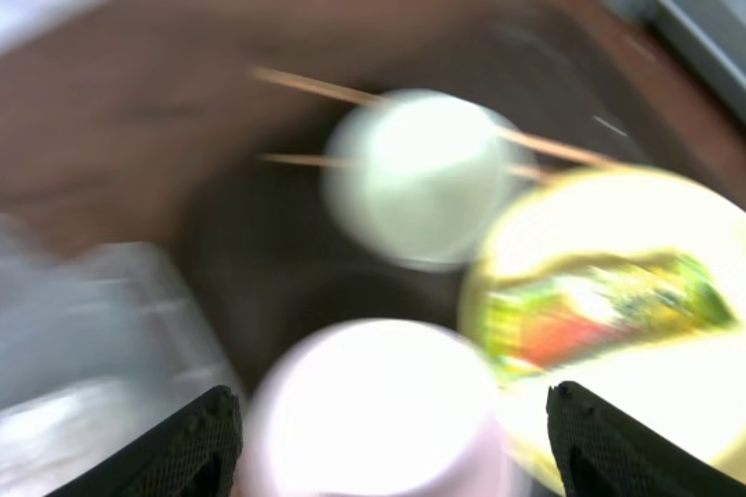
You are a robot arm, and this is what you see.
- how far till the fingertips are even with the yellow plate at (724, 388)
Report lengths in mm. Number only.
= 115
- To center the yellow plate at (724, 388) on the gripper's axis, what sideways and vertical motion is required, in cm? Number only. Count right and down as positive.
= 18.5, 10.4
